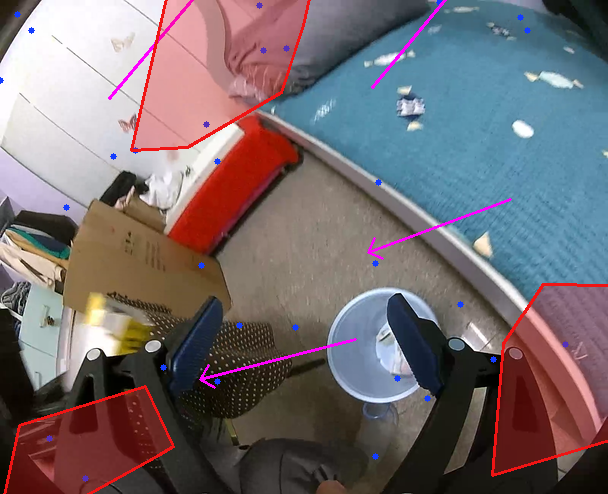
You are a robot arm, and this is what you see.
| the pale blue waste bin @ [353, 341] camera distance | 56.0 cm. |
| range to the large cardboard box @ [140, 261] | 80.1 cm. |
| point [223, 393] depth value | 29.6 cm. |
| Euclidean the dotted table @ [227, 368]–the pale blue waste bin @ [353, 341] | 37.8 cm. |
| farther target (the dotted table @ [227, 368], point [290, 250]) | Point [290, 250]. |
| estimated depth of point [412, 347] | 8.0 cm. |
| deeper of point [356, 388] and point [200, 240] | Point [200, 240]. |
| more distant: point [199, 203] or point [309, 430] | Point [199, 203]. |
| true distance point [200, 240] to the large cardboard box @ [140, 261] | 43.6 cm. |
